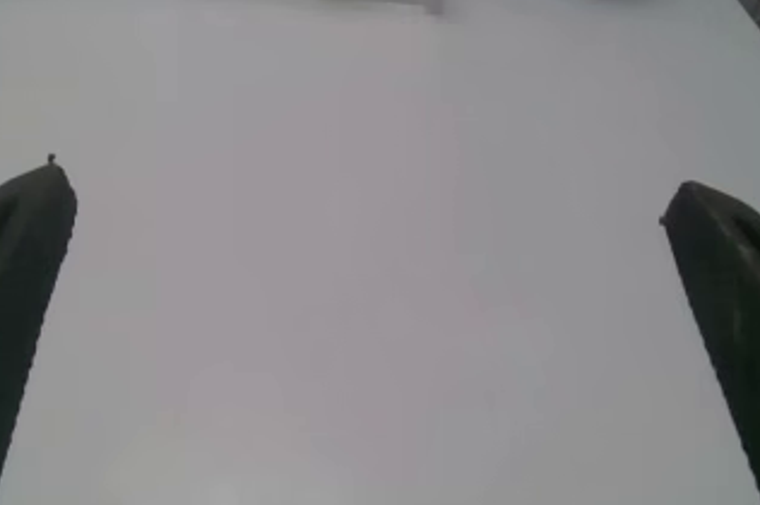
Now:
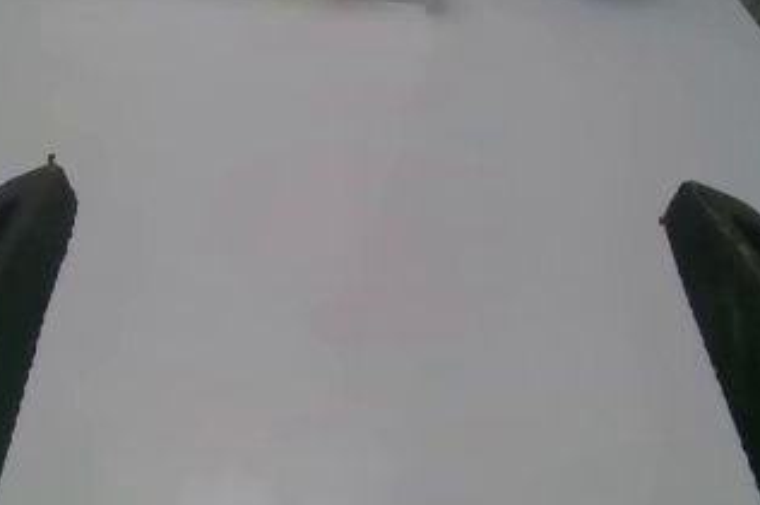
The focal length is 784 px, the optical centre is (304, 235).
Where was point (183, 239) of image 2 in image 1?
[185, 238]
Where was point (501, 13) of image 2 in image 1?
[501, 14]
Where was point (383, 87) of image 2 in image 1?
[384, 88]
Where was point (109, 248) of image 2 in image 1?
[111, 247]
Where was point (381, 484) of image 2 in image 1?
[381, 481]
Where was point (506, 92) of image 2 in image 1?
[506, 93]
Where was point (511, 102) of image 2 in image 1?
[511, 102]
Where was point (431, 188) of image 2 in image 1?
[431, 188]
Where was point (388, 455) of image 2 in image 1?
[388, 453]
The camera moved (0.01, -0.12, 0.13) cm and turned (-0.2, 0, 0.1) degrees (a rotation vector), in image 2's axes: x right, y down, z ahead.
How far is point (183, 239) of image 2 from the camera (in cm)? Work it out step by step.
Same point in image 1: (185, 238)
Lens distortion: small
Corrected for the turn = (185, 238) rotated by (0.2, 0, -0.1) degrees = (185, 235)
Shift in y = 235 − 239 = -4 px, too small to triangulate
Depth by eye ≈ 30.9 cm
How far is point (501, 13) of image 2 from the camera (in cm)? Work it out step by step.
Same point in image 1: (501, 14)
Lens distortion: small
Corrected for the turn = (501, 14) rotated by (0.2, 0, -0.1) degrees = (501, 11)
Shift in y = 11 − 13 = -2 px, too small to triangulate
Depth by eye ≈ 45.5 cm
